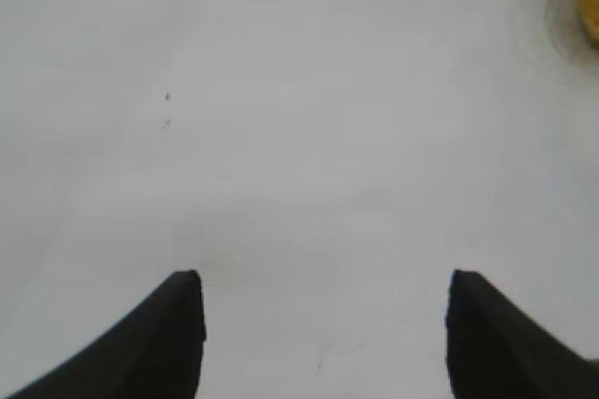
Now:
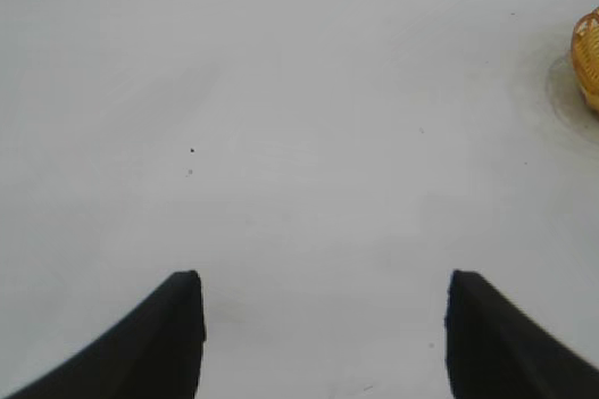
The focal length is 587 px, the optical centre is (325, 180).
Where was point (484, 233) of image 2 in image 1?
[479, 177]
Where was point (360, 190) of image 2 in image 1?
[348, 133]
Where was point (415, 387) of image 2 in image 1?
[408, 338]
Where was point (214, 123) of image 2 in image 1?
[188, 62]
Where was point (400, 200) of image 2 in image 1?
[390, 143]
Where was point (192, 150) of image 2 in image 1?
[166, 93]
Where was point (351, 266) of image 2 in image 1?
[340, 215]
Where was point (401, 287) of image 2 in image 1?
[393, 235]
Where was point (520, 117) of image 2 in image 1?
[516, 50]
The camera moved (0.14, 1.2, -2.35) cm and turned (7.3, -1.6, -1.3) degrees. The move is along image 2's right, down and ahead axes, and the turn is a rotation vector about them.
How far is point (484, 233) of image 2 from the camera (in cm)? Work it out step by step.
Match in image 1: (479, 177)
Lens distortion: small
With the camera's turn undone = (479, 177) rotated by (-7.3, 1.6, 1.3) degrees = (497, 256)
Disparity in y = 256 - 233 = 23 px
Pixels from centre = 256 - 180 = 76 px
Depth = (focal length * move down - pixels from centre * move ahead) / disparity = (587 * 1.2 - 76 * (-2.35)) / 23 = (704.4 - (-178.6)) / 23 = 883 / 23 = 38.4 cm
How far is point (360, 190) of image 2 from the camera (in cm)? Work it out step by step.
Match in image 1: (348, 133)
Lens distortion: small
With the camera's turn undone = (348, 133) rotated by (-7.3, 1.6, 1.3) degrees = (365, 209)
Disparity in y = 209 - 190 = 19 px
Pixels from centre = 209 - 180 = 29 px
Depth = (focal length * move down - pixels from centre * move ahead) / disparity = (587 * 1.2 - 29 * (-2.35)) / 19 = (704.4 - (-68.15)) / 19 = 772.55 / 19 = 40.7 cm
